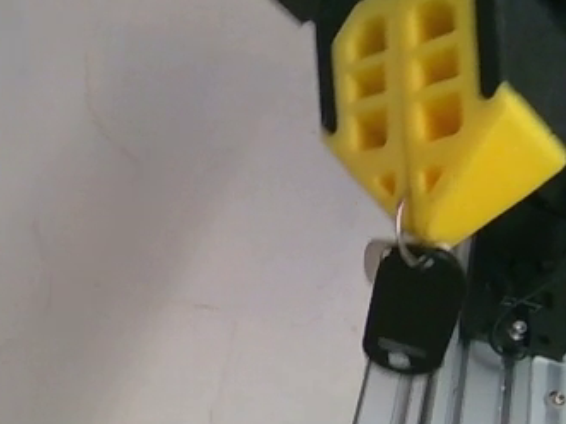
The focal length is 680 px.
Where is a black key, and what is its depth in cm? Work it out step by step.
Pixel: (416, 306)
Edges: (398, 372), (429, 249)
Span in pixels = sqrt((429 - 398)^2 + (372 - 249)^2) = 127 px
True span: about 3.3 cm
Depth = focal length * true span / span in pixels = 680 * 3.3 / 127 = 17.7 cm
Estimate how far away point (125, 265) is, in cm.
49.5
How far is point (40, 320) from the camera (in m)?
0.464
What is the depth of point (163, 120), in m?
0.601
